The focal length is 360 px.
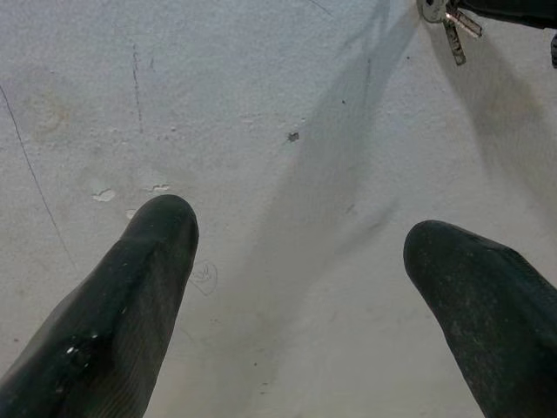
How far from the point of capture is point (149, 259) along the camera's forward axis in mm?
70

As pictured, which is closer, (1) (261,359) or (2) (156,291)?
(2) (156,291)

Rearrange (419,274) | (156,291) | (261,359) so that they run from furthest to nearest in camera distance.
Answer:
(261,359) > (419,274) > (156,291)

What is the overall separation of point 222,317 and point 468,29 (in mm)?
304

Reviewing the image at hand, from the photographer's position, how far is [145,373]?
0.07 meters

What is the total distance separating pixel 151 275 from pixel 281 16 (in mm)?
195

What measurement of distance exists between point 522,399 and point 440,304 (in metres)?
0.03

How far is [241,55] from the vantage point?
221 millimetres

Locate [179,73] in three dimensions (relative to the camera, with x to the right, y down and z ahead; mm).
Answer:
(-62, -86, 223)

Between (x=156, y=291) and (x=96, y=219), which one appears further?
(x=96, y=219)

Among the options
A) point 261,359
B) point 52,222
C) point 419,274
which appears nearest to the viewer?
point 419,274

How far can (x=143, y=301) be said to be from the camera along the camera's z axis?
0.07 metres

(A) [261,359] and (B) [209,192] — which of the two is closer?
(B) [209,192]

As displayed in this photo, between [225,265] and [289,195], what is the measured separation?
86mm

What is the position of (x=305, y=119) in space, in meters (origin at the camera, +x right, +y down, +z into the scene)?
(0.019, -0.062, 0.247)

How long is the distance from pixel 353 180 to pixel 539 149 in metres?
0.15

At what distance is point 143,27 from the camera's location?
0.21 metres

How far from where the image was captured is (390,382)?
16.86 inches

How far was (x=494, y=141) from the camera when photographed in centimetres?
26.7

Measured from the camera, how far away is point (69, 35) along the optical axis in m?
0.21

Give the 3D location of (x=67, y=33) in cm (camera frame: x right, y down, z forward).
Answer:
(-12.3, -10.3, 20.7)

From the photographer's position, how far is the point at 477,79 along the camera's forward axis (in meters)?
0.24

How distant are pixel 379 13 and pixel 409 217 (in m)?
0.16
